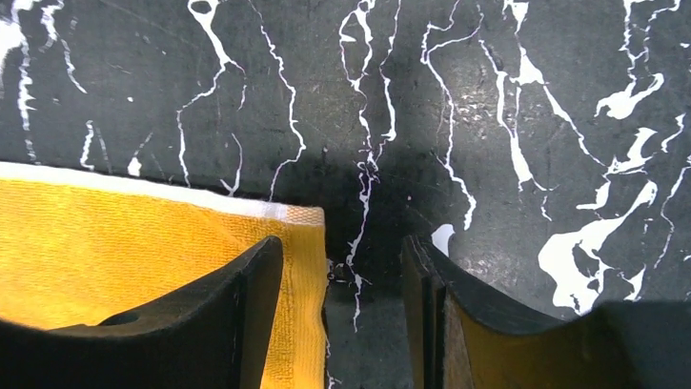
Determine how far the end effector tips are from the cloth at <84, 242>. 107 millimeters
